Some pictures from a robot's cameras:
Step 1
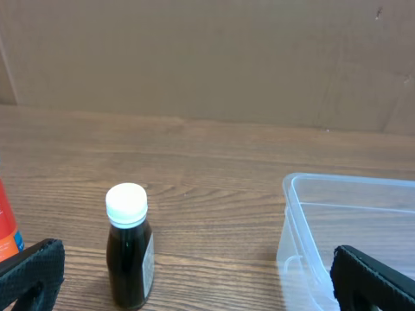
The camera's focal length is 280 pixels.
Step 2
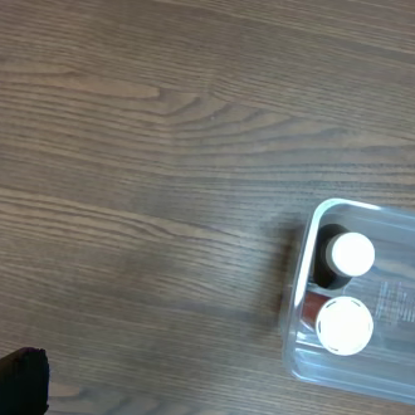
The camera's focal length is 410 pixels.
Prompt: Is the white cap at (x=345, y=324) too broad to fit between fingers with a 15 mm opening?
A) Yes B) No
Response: A

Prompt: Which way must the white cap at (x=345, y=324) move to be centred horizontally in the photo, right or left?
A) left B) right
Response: A

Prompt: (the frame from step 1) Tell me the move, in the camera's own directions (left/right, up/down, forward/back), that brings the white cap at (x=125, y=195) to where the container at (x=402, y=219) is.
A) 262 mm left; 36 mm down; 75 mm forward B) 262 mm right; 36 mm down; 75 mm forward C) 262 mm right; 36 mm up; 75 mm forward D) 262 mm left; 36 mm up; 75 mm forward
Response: B

